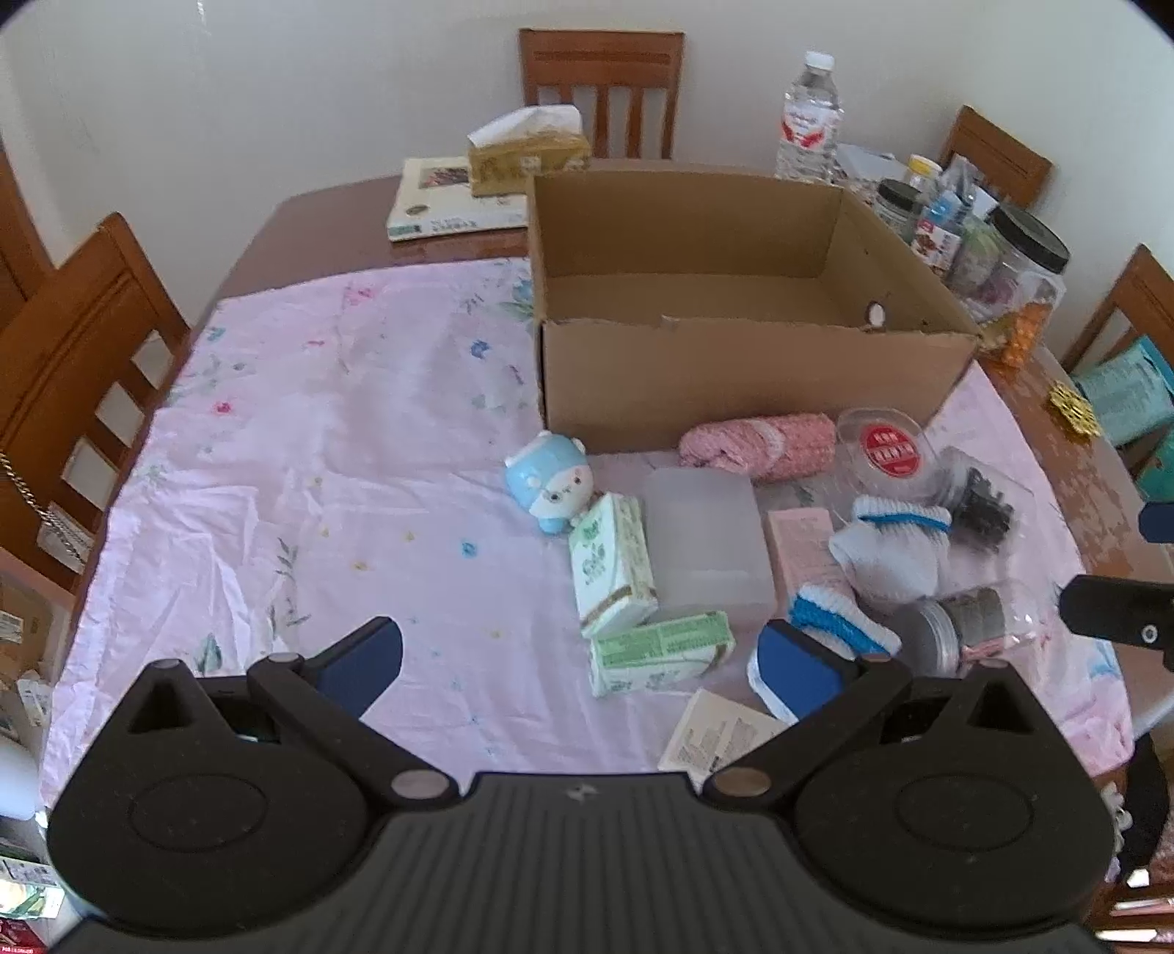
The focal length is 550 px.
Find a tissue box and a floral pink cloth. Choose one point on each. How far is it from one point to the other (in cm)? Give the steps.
Tissue box: at (609, 551), depth ≈ 26.5 cm
Floral pink cloth: at (797, 445), depth ≈ 29.2 cm
Gap across the image ≈ 12.2 cm
Depth gap = 29.2 - 26.5 = 2.7 cm
Straight-line distance = √(gap across the image² + depth gap²) = √(12.2² + 2.7²) = 12.5 cm
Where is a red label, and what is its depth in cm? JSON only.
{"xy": [886, 445], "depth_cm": 31.0}
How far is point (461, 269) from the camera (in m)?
0.474
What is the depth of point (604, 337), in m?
0.268
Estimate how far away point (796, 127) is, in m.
0.474
